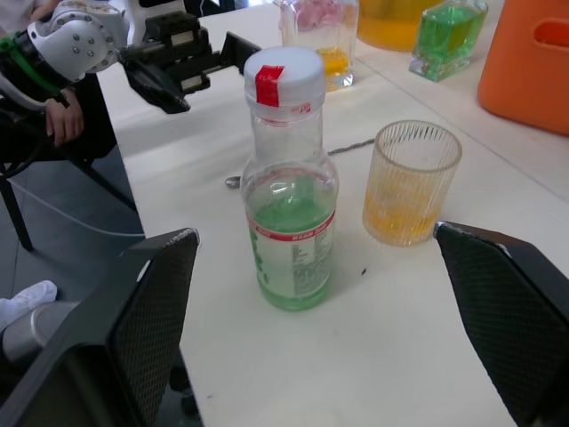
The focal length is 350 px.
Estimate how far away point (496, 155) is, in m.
0.404
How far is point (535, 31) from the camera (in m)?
0.364
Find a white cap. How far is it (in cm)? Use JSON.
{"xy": [299, 91], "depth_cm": 15.9}
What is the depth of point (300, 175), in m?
0.201
